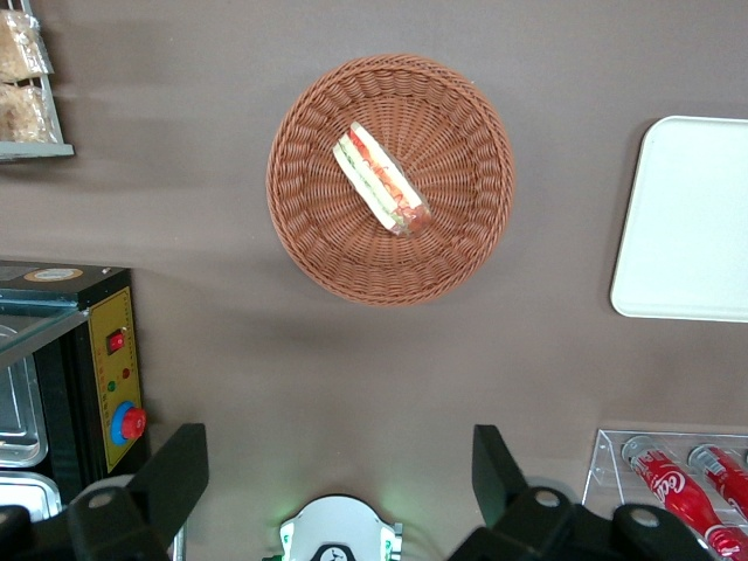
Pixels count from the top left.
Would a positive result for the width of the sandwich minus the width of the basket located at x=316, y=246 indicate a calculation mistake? yes
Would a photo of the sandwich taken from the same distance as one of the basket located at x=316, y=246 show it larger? no
